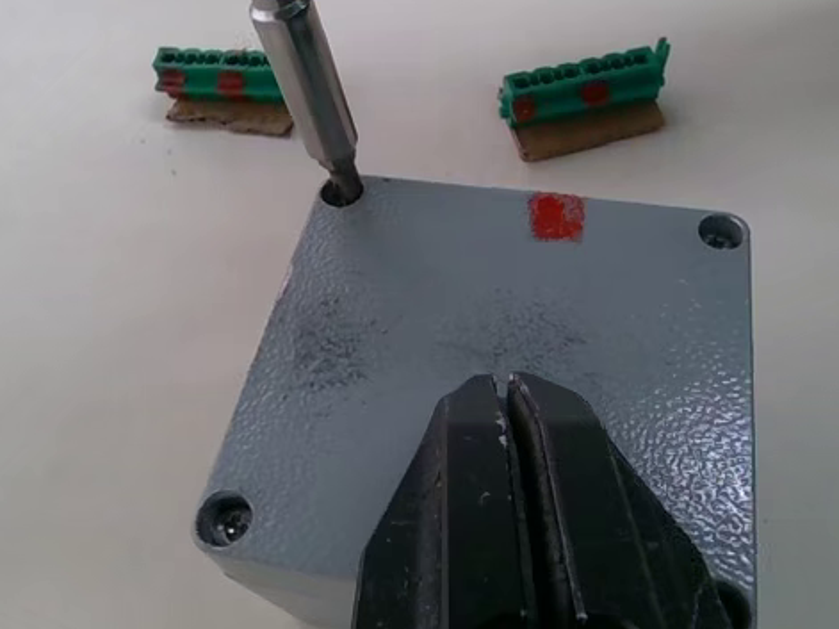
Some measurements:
Should the camera pan left to bring the green terminal block seen at <554, 93> to the centre of the shot?
Answer:
no
The green terminal block seen at <554, 93> gets reached by a sideways scan starting at the image centre if the scan goes which way, left or right?
Answer:
right
